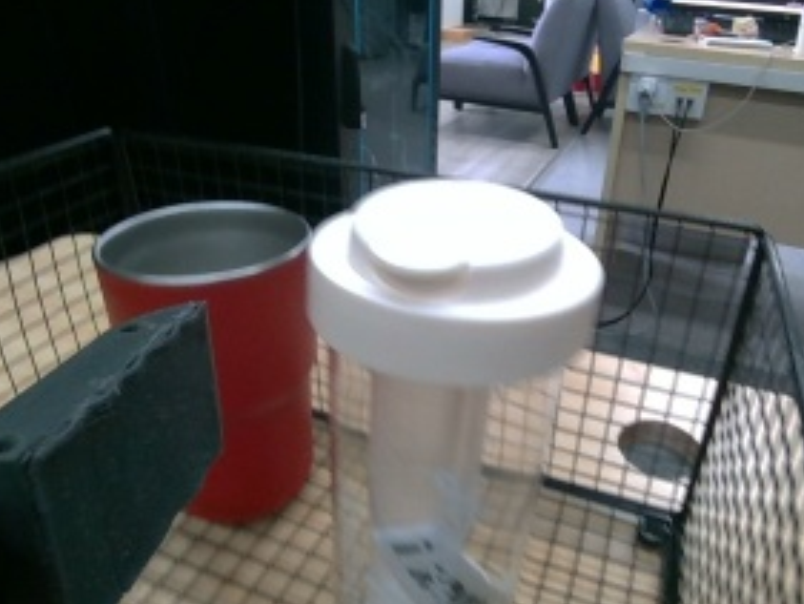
**Suppose the red cup is rotated so it points at the white lid. Does it then point right or left in the camera's view?**
Right.

**Compared with panning left, does panning the camera right carry more or less chance of the red cup blocking the middle of the view?**
Less.

